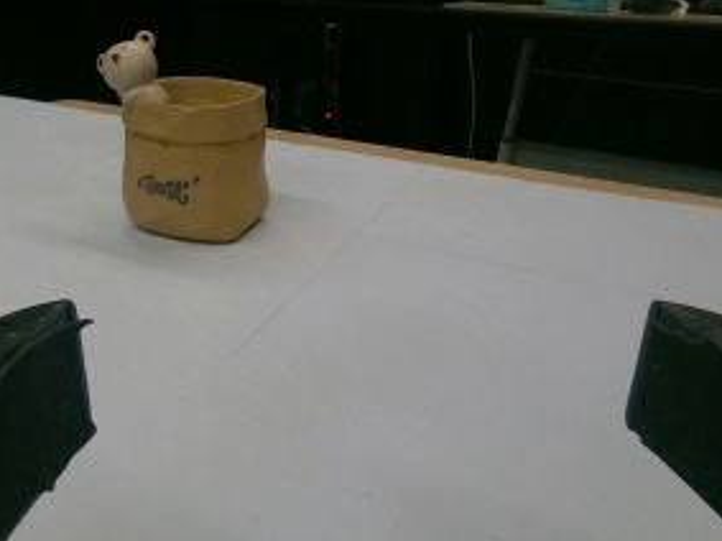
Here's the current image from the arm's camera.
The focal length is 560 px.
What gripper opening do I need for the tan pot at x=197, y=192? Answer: 0.074m
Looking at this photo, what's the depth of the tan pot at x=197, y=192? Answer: 0.297m
